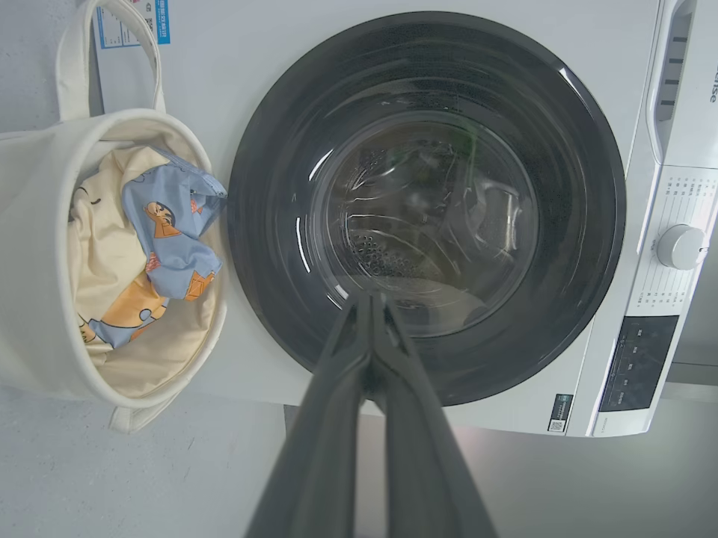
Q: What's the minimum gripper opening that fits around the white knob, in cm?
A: Around 5.3 cm, I'd say.
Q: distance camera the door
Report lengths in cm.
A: Depth: 51.3 cm.
